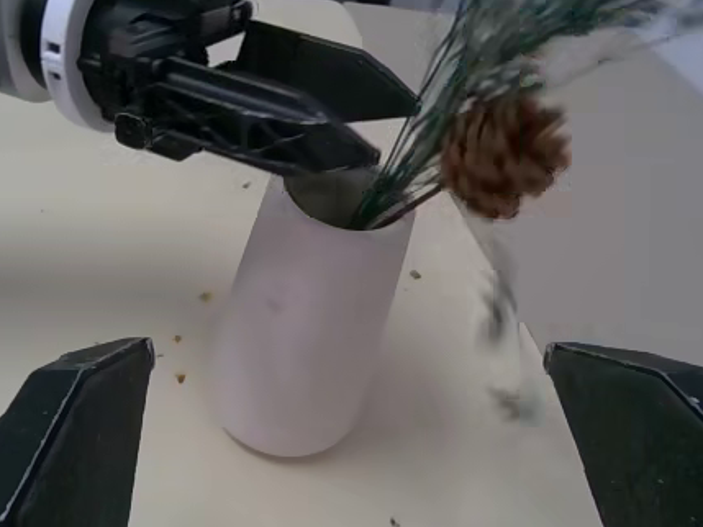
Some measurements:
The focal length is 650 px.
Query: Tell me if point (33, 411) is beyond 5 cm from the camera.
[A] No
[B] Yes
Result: [B]
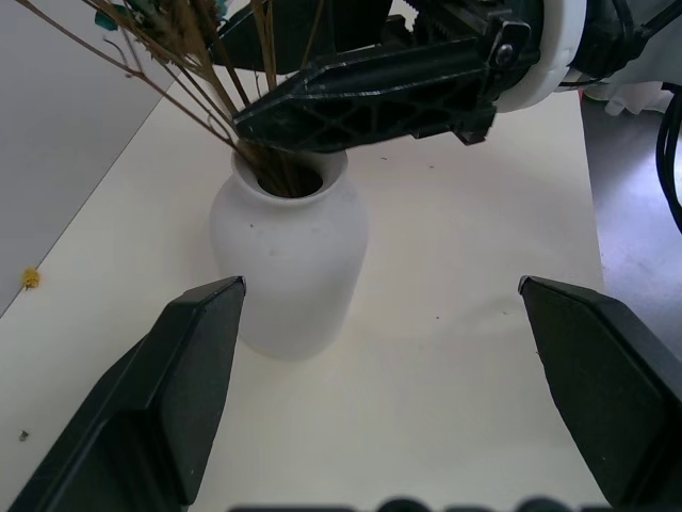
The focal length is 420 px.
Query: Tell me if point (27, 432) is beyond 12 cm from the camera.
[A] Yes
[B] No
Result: [A]
